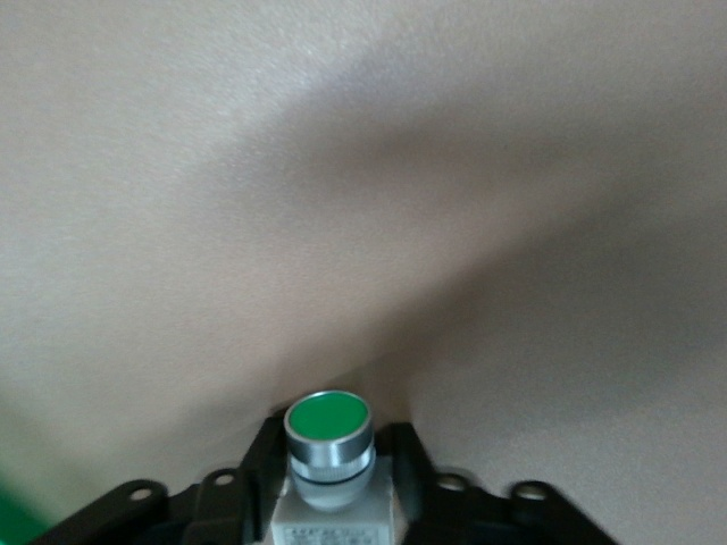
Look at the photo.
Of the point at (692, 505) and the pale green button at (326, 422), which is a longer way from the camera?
point at (692, 505)
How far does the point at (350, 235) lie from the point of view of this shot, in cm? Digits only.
13.1
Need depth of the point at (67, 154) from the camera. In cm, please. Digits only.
12.7
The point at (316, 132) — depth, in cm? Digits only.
12.1
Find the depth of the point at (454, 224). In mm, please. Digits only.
127
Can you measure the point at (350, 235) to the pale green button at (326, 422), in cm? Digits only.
5.8
